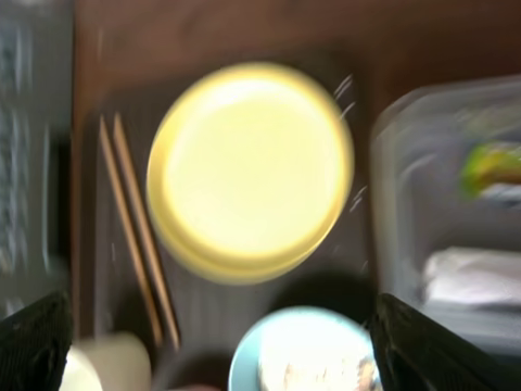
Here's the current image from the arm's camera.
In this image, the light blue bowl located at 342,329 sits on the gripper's right.
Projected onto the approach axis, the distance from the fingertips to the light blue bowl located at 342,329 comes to 13.9 cm.
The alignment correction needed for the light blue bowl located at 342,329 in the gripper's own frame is 9.9 cm right and 14.3 cm down.
